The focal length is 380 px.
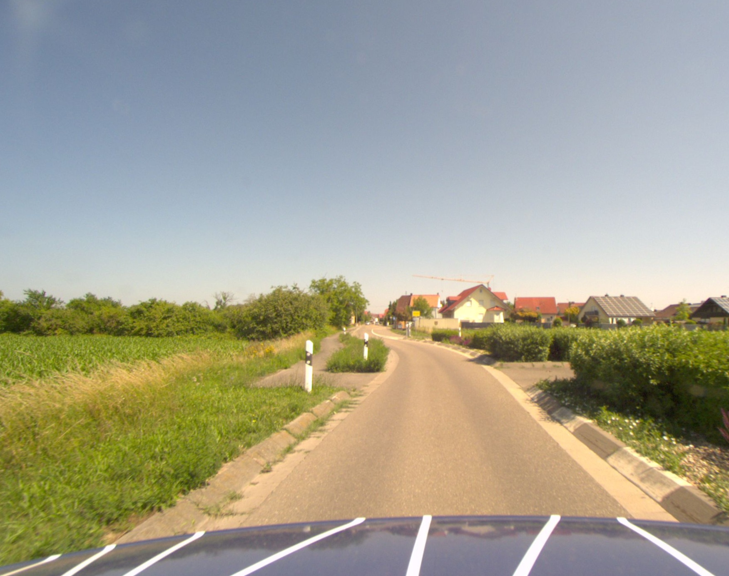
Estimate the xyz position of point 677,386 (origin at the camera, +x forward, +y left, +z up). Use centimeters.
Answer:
(429, -414, -127)

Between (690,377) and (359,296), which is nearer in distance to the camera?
(690,377)

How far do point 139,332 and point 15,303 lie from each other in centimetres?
2300

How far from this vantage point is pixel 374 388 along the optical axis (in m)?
9.89

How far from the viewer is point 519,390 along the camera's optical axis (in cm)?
843

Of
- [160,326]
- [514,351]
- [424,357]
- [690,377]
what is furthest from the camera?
[160,326]

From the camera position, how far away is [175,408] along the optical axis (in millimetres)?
6434

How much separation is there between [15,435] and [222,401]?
10.0ft

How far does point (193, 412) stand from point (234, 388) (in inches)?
90.0

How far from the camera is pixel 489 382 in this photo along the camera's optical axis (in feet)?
32.0

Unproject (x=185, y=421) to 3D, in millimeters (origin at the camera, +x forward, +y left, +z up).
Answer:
(5982, 2582, -1995)

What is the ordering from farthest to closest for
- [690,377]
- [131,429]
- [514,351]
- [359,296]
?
[359,296] > [514,351] > [131,429] > [690,377]

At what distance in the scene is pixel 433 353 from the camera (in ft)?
64.0

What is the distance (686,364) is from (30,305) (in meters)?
79.3

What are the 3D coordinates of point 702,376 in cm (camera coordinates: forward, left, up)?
(387, -407, -104)

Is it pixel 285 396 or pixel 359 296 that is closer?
pixel 285 396

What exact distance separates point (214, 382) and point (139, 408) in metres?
4.34

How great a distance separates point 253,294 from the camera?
52.0 m

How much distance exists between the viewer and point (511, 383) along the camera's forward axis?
9.44 metres

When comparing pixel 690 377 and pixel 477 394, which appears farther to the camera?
pixel 477 394

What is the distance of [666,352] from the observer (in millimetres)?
4706

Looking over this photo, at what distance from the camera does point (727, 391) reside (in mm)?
3491

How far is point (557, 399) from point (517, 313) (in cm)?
7108
